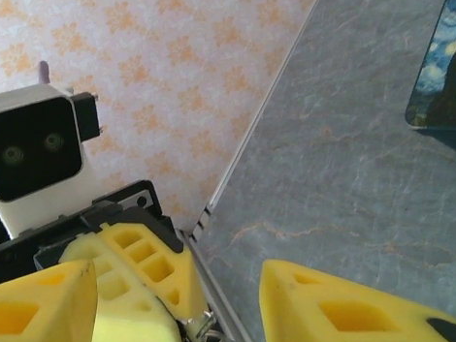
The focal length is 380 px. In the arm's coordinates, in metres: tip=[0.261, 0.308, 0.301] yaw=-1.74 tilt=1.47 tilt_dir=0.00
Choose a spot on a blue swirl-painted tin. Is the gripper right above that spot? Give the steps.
Blue swirl-painted tin: at (449, 66)
Going straight down, the gripper lands: right of the image
Error right in the image ~ 0.067 m, ignoring height (the point only appears left of the landing spot because of the viewpoint)
Error up in the image ~ 0.208 m
Image right, in the arm's axes = (cos(yaw), sin(yaw)) = (cos(-1.74), sin(-1.74)) = (-0.168, -0.986)
Image up, in the arm's axes = (-sin(yaw), cos(yaw)) = (0.986, -0.168)
Move = error right * image right + error up * image up = 0.067 * (-0.168, -0.986) + 0.208 * (0.986, -0.168) = (0.194, -0.101) m
Target = tip + move = (0.261, 0.308) + (0.194, -0.101) = (0.455, 0.207) m
Distance to move = sqrt(0.194**2 + (-0.101)**2) = 0.219 m
Lined up (within 0.02 m)? 0.219 >= 0.02, so no
